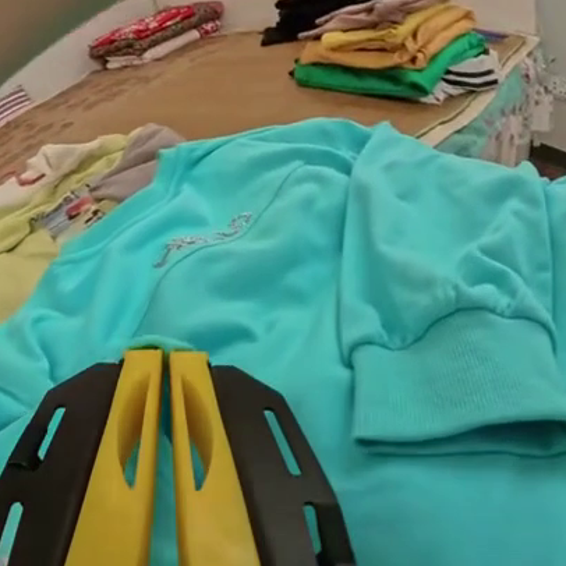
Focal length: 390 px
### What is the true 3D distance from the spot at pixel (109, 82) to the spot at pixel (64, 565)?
The distance is about 191.8 cm.

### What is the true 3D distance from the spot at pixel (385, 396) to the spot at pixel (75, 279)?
The distance is about 30.1 cm.

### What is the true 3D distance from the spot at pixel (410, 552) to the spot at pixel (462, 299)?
The distance is about 12.0 cm.

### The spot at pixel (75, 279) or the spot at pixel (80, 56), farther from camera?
The spot at pixel (80, 56), I'd say.

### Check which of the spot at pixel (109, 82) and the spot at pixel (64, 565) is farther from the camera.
The spot at pixel (109, 82) lies farther out.

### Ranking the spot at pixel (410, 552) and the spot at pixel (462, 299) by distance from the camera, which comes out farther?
I think the spot at pixel (462, 299).

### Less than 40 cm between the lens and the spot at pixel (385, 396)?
yes

